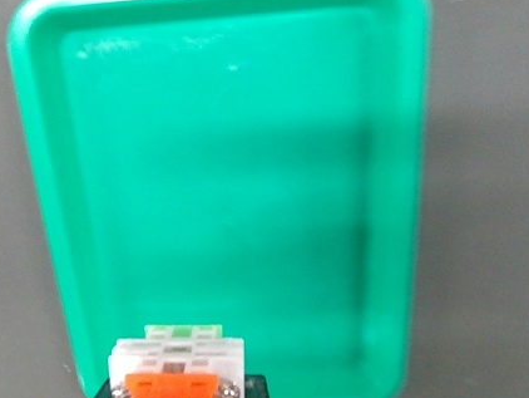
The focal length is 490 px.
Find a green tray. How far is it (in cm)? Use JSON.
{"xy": [225, 122], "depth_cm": 34.5}
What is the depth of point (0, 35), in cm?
33.2
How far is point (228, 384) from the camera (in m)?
0.129
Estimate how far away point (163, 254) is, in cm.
38.5
